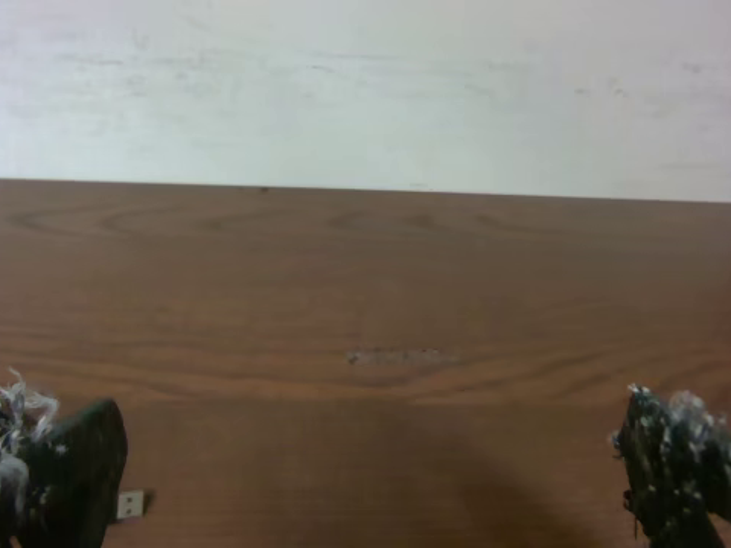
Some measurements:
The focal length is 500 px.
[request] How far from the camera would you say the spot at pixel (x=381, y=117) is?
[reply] The camera is 0.565 metres from the spot at pixel (x=381, y=117).
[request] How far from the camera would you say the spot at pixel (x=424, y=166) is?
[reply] The camera is 0.601 metres from the spot at pixel (x=424, y=166).
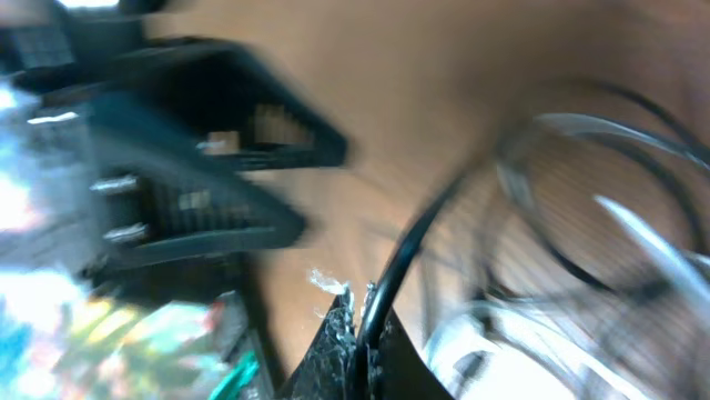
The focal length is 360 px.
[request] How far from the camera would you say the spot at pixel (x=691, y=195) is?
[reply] The camera is 0.170 metres from the spot at pixel (x=691, y=195).
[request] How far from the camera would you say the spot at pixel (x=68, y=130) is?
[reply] The camera is 0.116 metres from the spot at pixel (x=68, y=130).
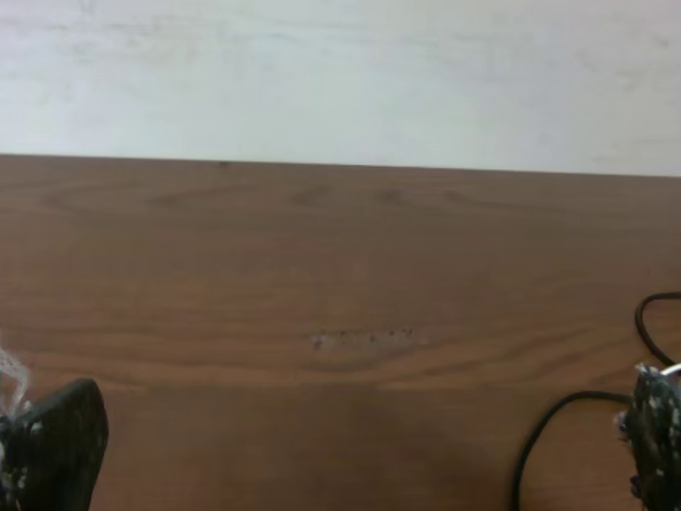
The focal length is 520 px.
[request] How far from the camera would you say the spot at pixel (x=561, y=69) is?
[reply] The camera is 0.564 metres from the spot at pixel (x=561, y=69).
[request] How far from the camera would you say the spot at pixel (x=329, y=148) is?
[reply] The camera is 0.602 metres from the spot at pixel (x=329, y=148).
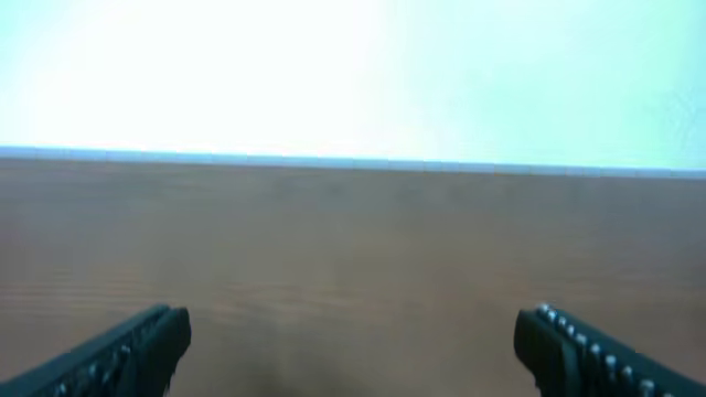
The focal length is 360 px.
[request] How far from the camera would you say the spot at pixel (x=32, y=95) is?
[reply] The camera is 0.536 metres from the spot at pixel (x=32, y=95).
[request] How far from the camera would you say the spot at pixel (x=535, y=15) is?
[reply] The camera is 0.563 metres from the spot at pixel (x=535, y=15).
